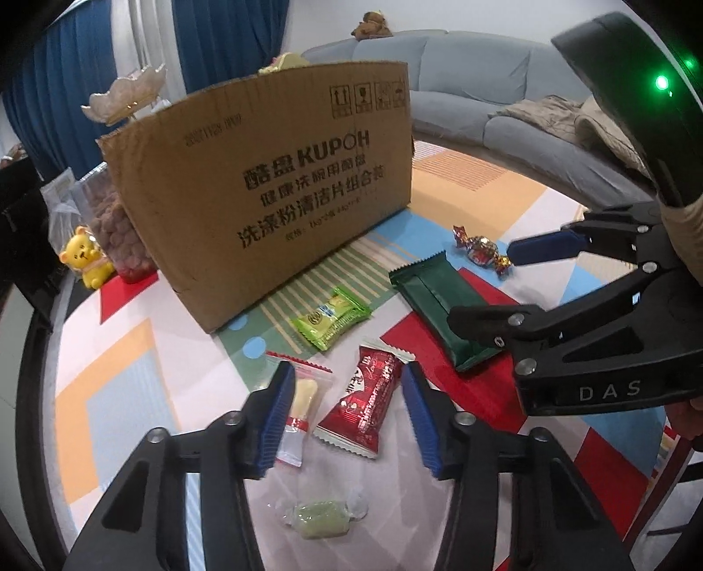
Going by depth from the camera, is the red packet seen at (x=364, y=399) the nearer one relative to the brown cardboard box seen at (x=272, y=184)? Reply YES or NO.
YES.
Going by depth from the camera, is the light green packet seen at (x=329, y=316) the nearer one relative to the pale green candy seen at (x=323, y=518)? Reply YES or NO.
NO.
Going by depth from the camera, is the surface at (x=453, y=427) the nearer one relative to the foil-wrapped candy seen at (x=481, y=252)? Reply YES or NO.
YES.
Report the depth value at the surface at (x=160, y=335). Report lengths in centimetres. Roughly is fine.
19 cm.
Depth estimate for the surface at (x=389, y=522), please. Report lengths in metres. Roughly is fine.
0.10 m.
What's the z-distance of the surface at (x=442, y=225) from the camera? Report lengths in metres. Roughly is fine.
0.25 m.
